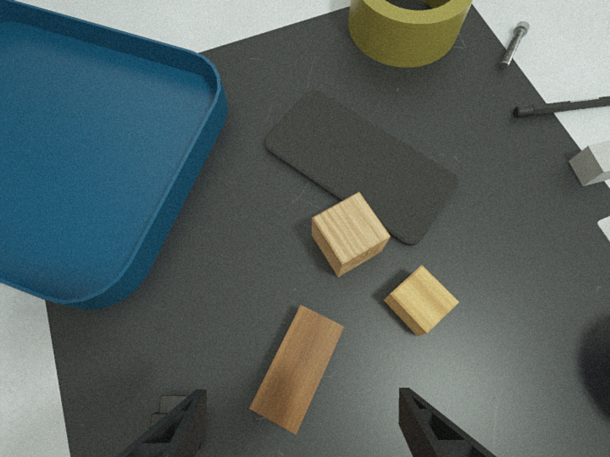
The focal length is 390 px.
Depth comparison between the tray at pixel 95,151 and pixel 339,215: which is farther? the tray at pixel 95,151
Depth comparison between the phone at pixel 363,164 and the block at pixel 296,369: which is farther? the phone
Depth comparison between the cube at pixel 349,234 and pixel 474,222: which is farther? pixel 474,222
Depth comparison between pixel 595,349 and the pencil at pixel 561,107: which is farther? the pencil at pixel 561,107
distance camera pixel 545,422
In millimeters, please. 256 millimeters
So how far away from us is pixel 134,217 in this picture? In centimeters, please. 30.7 centimeters
